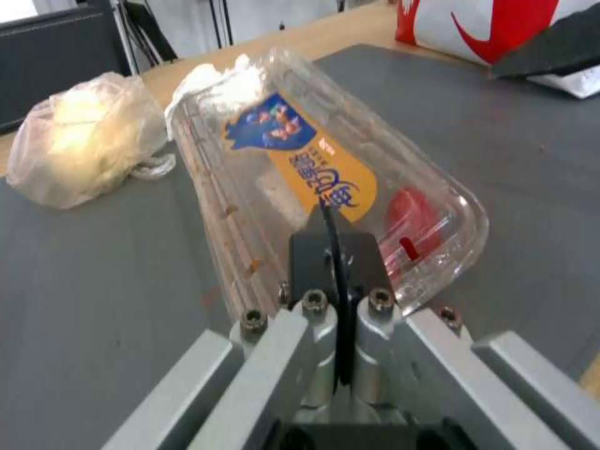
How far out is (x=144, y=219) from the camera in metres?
0.223

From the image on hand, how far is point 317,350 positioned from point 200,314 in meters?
0.091

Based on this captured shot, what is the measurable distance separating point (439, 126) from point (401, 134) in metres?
0.035

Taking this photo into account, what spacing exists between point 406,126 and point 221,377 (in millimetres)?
245

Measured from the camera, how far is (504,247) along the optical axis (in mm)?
162

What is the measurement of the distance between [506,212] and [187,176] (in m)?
0.232

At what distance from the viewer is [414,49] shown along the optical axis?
43.1cm

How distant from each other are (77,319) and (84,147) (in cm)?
11.8

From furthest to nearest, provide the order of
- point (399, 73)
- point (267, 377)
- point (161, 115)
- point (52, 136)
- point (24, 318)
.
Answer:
point (399, 73) > point (161, 115) > point (52, 136) > point (24, 318) > point (267, 377)

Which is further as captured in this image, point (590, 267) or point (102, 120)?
point (102, 120)

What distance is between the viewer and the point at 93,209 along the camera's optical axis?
0.241 meters

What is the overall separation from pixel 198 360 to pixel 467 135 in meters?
0.247

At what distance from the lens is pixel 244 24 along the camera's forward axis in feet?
9.425

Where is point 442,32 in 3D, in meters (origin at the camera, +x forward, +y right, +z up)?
(0.363, 0.173, 0.175)

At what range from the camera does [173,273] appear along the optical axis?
0.181 meters

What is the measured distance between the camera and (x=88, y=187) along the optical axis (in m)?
0.244

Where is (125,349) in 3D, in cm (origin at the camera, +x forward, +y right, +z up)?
(14.9, -8.6, -4.6)

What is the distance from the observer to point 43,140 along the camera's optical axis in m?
0.229

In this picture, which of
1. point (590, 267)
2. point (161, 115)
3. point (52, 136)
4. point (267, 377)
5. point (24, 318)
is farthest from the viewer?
point (161, 115)

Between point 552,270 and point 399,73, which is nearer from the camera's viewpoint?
point 552,270

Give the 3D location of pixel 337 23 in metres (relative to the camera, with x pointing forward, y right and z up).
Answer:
(0.637, 0.080, 0.320)

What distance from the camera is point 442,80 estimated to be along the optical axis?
0.333m

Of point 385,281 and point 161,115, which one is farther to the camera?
point 161,115
